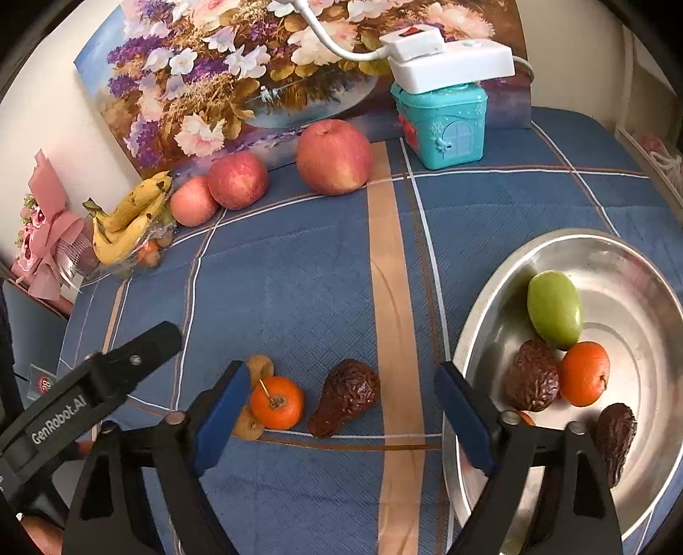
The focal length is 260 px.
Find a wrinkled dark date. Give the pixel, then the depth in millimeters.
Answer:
(345,397), 134 millimeters

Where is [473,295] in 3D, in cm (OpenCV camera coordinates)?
(8.7, 0.1, 15.6)

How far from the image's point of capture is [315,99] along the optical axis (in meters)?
0.235

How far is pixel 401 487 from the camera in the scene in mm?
121

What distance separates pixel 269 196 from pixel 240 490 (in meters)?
0.294

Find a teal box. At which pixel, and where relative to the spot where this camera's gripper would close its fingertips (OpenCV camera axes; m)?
(444,124), offset (0.089, -0.182, 0.049)

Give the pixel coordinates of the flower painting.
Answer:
(239, 64)

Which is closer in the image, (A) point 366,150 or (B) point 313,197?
(A) point 366,150

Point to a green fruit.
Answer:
[555,310]

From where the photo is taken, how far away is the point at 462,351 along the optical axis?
0.121 meters

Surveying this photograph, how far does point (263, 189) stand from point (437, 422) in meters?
0.286

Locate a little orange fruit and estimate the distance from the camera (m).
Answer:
(278, 402), 0.143 m

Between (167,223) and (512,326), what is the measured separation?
403 mm

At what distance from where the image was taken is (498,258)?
0.525ft

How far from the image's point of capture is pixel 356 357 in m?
0.167

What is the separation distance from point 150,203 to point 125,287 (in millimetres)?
150

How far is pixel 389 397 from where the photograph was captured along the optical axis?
0.491 feet

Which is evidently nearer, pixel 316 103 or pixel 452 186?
pixel 452 186

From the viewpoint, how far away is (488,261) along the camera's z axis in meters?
0.161

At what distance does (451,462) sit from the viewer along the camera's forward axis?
97 mm

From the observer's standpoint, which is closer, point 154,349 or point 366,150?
point 154,349

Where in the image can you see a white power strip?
(453, 62)

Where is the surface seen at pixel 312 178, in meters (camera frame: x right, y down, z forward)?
(-0.025, -0.106, 0.223)
